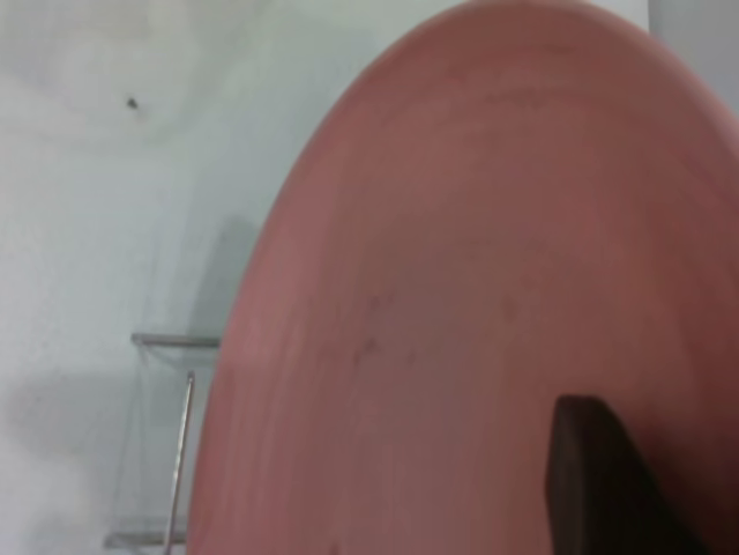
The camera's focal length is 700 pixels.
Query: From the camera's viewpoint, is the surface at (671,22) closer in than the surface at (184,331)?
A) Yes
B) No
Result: B) No
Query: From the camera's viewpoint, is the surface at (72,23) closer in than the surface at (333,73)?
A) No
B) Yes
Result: B) Yes
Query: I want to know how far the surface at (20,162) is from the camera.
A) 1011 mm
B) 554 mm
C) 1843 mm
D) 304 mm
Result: D) 304 mm
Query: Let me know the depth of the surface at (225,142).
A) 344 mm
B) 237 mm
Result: A) 344 mm
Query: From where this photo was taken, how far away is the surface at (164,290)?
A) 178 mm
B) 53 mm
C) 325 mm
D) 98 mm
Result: C) 325 mm
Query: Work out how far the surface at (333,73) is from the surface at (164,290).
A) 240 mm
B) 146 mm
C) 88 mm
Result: B) 146 mm
